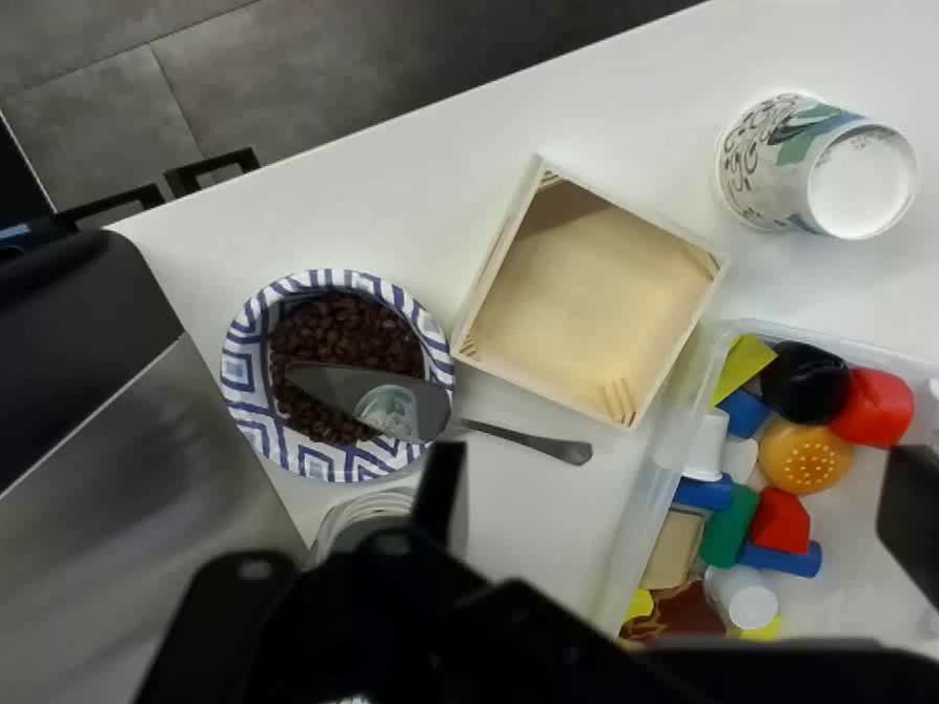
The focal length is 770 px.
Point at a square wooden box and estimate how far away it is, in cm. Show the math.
Position in the image: (589, 299)
Edges: (487, 253), (682, 350)
Size in pixels = √((682 − 487)² + (350 − 253)²) = 218 px
True size ≈ 14.3 cm
Distance from the camera = focal length × true size / size in pixels = 770 × 14.3 / 218 = 50.5 cm
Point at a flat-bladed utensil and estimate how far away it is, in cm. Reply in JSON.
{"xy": [395, 405], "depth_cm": 53.0}
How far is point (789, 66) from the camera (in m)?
0.485
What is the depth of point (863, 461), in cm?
58.2
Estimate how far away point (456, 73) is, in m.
1.233
